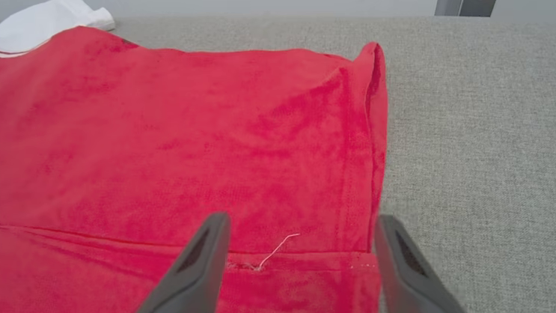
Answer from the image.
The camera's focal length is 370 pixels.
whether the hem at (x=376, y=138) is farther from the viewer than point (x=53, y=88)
No.
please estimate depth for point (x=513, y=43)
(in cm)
Around 28.3 centimetres.
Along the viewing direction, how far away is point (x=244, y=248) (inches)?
Around 7.9 inches.
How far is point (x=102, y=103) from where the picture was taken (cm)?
Around 28.9 centimetres.
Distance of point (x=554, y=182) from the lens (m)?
Around 0.204 metres.
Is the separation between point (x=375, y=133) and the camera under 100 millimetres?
No.
